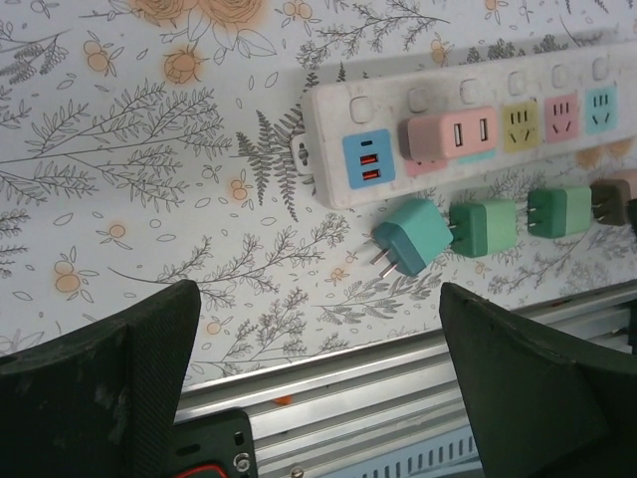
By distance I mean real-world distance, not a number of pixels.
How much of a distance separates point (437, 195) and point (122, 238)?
0.754 feet

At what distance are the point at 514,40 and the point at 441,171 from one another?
0.451 feet

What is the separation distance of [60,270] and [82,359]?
18.9cm

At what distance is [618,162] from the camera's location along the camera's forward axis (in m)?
0.369

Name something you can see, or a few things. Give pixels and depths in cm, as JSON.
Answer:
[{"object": "worktop", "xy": [149, 179], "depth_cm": 24.0}, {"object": "green plug", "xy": [485, 227], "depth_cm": 29.6}]

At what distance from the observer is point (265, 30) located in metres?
0.247

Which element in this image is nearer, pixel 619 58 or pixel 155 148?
pixel 155 148

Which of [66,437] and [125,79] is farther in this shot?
[125,79]

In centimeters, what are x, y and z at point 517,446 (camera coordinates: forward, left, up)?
(8.9, -4.7, -4.8)

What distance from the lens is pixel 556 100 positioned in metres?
0.294

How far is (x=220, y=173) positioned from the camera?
0.253 metres

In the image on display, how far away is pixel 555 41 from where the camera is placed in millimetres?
322

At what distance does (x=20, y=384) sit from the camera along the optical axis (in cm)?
6.2

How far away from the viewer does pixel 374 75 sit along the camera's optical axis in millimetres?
276

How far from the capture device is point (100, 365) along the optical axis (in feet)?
0.273

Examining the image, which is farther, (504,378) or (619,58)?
(619,58)

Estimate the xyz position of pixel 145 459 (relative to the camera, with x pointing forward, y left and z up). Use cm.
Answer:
(10.5, 4.6, -6.0)

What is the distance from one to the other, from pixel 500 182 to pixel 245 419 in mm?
277
